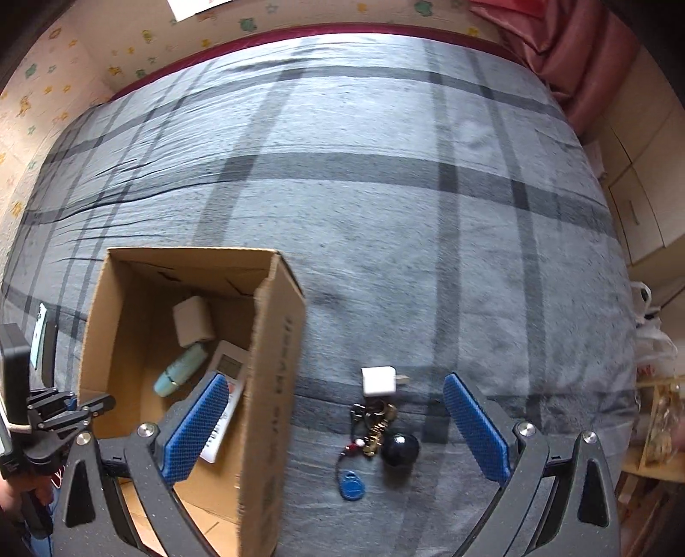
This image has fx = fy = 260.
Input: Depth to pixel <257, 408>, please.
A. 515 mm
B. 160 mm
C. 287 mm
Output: B. 160 mm
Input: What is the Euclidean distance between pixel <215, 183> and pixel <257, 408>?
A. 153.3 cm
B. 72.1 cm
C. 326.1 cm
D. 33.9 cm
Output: D. 33.9 cm
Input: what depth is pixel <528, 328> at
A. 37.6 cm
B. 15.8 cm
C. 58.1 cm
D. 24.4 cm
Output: D. 24.4 cm
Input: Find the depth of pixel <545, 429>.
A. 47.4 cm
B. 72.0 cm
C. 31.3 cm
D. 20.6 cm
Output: D. 20.6 cm
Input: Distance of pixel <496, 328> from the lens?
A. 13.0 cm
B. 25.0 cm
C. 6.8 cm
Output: B. 25.0 cm
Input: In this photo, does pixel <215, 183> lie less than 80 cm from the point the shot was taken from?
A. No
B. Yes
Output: B. Yes
